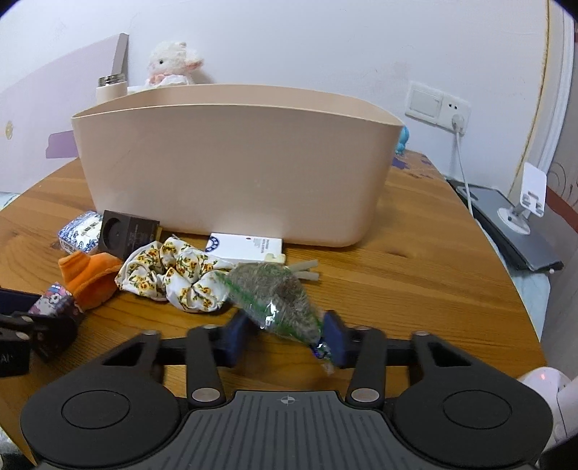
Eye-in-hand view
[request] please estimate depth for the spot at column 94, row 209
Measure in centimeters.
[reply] Around 24.8 cm.
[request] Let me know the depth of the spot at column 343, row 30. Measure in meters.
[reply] Around 0.442 m.
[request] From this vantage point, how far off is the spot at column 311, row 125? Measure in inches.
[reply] Around 6.0 in.
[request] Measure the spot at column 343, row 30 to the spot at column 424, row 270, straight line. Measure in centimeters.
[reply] Around 56.0 cm.
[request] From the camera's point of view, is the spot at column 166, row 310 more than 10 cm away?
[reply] Yes.
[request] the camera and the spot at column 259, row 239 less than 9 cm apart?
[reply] No.
